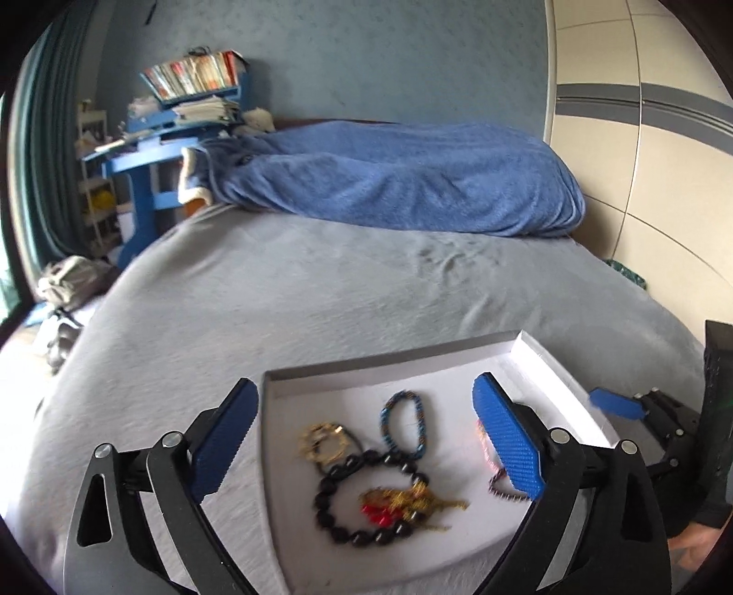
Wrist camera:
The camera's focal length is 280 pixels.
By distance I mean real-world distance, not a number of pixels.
distance point 522,109 to point 190,279: 206cm
point 402,333 depth estimate: 36cm
point 190,279 distance from viewpoint: 42cm
point 515,137 z-depth: 88cm
distant one of point 193,203, point 251,318: point 193,203
point 522,109 z distance from camera: 134cm
